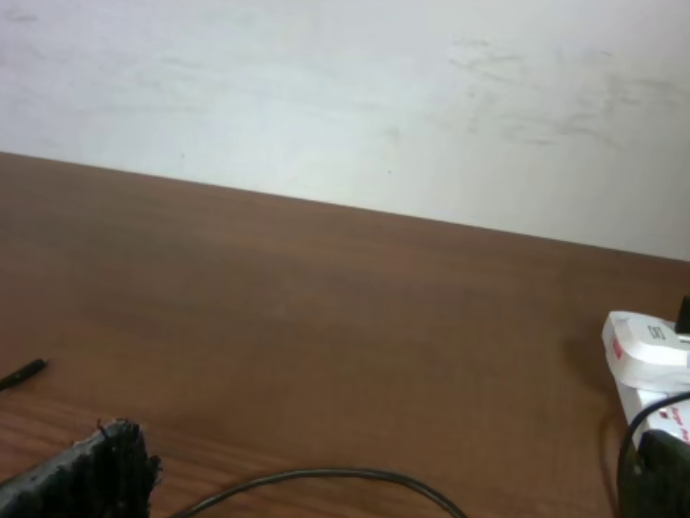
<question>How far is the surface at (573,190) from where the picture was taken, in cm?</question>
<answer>Roughly 57.1 cm.</answer>
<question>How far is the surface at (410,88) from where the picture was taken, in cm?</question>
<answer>Roughly 56.8 cm.</answer>
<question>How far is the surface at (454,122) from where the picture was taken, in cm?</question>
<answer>Roughly 57.2 cm.</answer>
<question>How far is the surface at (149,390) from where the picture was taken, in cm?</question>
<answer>Roughly 34.9 cm.</answer>
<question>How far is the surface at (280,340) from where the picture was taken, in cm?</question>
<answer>Roughly 40.4 cm.</answer>
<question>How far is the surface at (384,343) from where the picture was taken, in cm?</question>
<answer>Roughly 40.6 cm.</answer>
